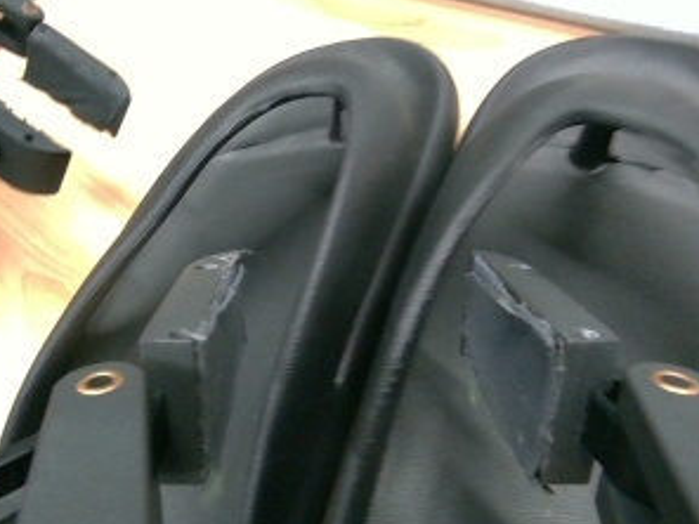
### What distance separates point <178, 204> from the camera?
19.9 centimetres

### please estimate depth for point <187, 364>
7.0 centimetres

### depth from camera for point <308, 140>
20.7 centimetres

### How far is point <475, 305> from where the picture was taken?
10.1 centimetres

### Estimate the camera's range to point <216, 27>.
30.5 centimetres

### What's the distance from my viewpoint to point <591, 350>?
7.4 centimetres

